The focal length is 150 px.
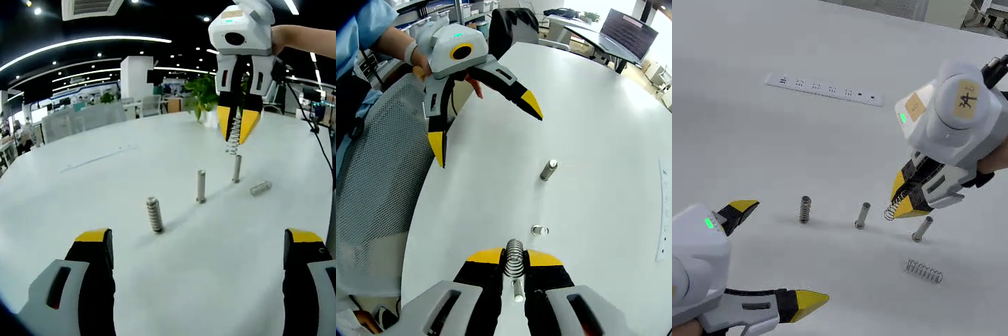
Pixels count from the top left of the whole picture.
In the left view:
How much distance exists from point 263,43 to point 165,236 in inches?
10.71

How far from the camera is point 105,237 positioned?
88 millimetres

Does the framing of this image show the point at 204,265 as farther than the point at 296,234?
Yes

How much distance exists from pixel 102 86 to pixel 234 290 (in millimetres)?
6688

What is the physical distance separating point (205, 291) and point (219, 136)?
0.55 meters

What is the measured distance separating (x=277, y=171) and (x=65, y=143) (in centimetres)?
96.6

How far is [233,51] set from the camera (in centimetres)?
14.2

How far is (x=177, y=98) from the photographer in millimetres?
4420

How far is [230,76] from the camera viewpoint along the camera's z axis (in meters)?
0.17

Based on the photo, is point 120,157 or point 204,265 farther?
point 120,157

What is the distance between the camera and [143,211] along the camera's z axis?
0.802 ft

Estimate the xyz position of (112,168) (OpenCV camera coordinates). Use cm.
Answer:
(-14.9, 0.0, 39.6)

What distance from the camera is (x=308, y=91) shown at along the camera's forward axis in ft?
9.26

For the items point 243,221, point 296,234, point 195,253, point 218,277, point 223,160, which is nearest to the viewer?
point 296,234

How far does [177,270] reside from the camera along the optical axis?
147 mm

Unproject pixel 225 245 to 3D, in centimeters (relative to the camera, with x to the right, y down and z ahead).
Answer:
(6.9, 10.1, 16.9)

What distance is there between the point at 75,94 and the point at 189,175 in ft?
21.78

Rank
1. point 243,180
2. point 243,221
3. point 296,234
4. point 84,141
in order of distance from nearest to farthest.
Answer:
point 296,234 → point 243,221 → point 243,180 → point 84,141

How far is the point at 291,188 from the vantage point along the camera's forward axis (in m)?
0.24

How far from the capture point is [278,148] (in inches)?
17.38

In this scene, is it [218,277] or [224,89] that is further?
[224,89]

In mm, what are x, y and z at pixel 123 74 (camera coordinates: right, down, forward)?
(-1715, -3261, 4593)

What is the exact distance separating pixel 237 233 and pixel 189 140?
0.42 metres
